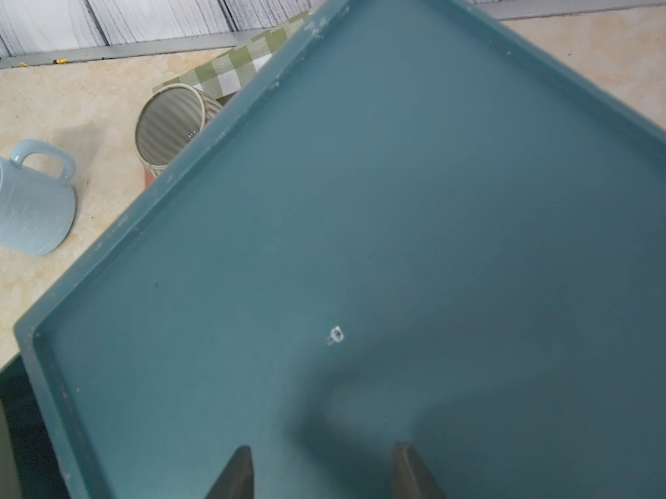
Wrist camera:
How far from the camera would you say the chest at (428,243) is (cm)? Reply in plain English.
Seen from the camera, the chest at (428,243) lies at a depth of 11.2 centimeters.
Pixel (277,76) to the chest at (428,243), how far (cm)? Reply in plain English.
The distance of pixel (277,76) from the chest at (428,243) is about 7.9 centimeters.
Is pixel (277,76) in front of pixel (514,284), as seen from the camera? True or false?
false
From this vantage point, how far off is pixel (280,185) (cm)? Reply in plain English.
Pixel (280,185) sits 12.8 centimeters from the camera.
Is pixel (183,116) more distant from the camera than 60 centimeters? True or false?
false
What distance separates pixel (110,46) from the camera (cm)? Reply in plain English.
The depth of pixel (110,46) is 52.4 centimeters.
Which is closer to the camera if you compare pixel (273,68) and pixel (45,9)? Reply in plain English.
Checking pixel (273,68) against pixel (45,9), the one with less depth is pixel (273,68).
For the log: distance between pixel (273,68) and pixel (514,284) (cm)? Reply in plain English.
The Euclidean distance from pixel (273,68) to pixel (514,284) measures 10.7 centimeters.
